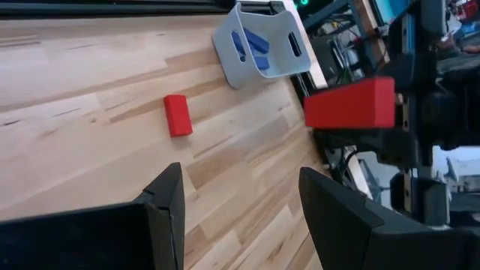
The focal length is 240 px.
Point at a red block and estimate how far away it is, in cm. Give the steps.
Position in the image: (181, 128)
Opposite edges: (173, 94), (182, 135)
Apparent size = sqrt((182 - 173)^2 + (135 - 94)^2) = 42 px
Real size ≈ 6.1 cm
Distance = focal length * real size / apparent size = 240 * 6.1 / 42 = 34.9 cm
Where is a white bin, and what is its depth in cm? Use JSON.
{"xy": [272, 27], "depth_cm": 53.1}
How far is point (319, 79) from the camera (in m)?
0.713
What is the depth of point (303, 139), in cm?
58.6
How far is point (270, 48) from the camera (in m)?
0.562
